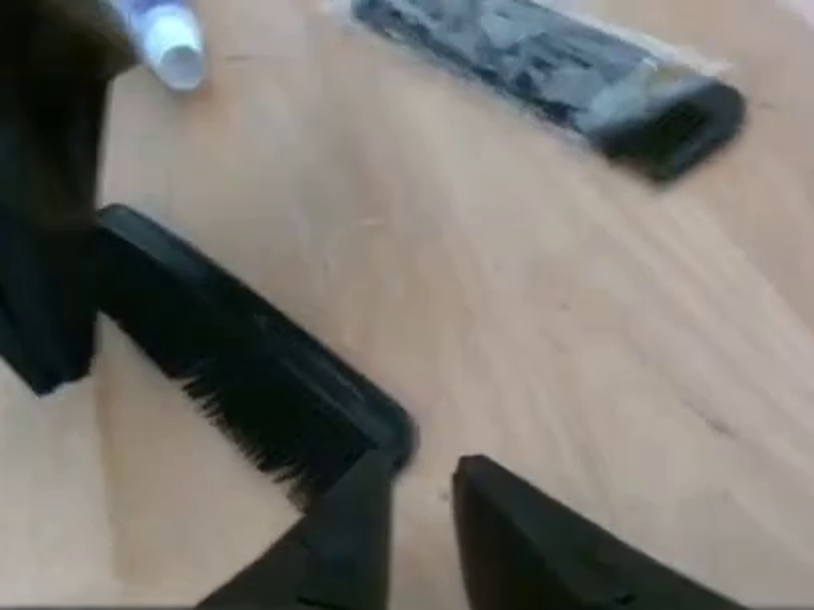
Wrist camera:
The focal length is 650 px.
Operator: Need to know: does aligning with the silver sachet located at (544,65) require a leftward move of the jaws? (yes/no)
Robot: No.
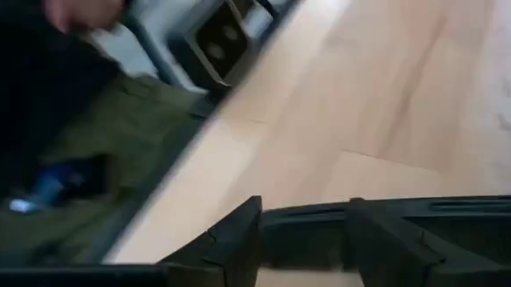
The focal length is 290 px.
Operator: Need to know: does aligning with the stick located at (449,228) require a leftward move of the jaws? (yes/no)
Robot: No.
